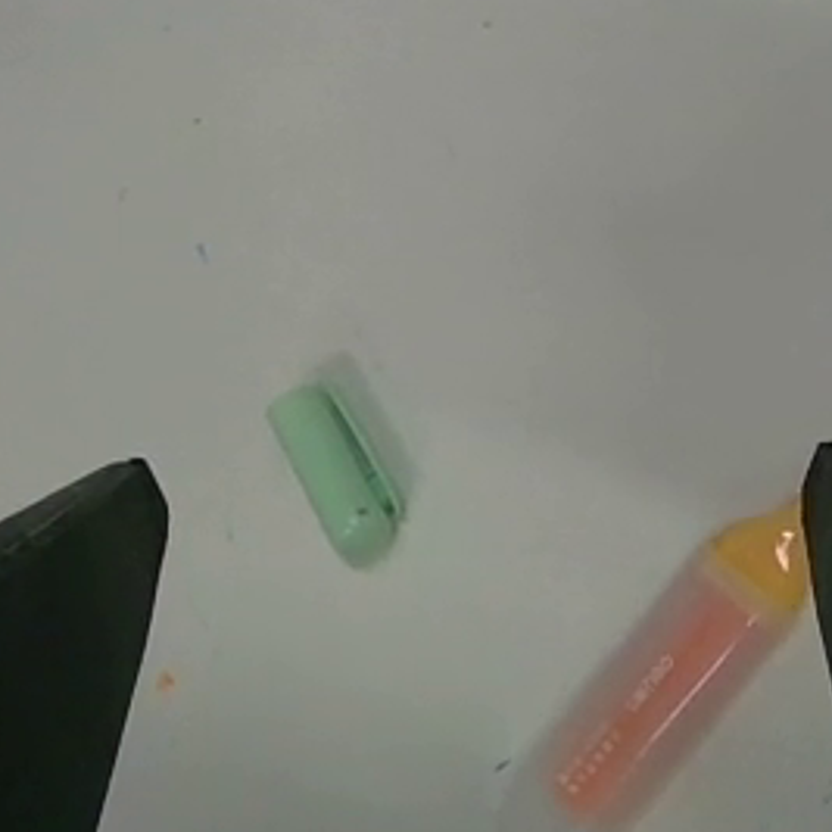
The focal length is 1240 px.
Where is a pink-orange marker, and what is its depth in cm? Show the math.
Location: (680, 668)
Edge pixels: (620, 648), (711, 724)
Apparent size = √((711 − 620)² + (724 − 648)²) = 119 px
Actual size ≈ 2.4 cm
Distance from the camera = focal length × actual size / apparent size = 1240 × 2.4 / 119 = 25.0 cm
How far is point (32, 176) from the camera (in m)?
0.365
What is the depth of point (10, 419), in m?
0.353
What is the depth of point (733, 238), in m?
0.267
